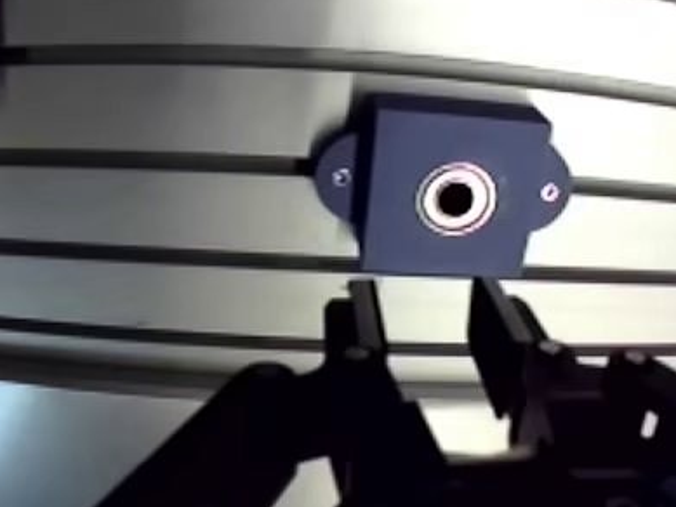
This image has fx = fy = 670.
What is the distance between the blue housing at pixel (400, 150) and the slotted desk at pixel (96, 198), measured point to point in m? 0.144
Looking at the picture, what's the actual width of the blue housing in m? 0.079
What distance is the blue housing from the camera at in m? 0.268
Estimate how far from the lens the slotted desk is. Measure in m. 0.307
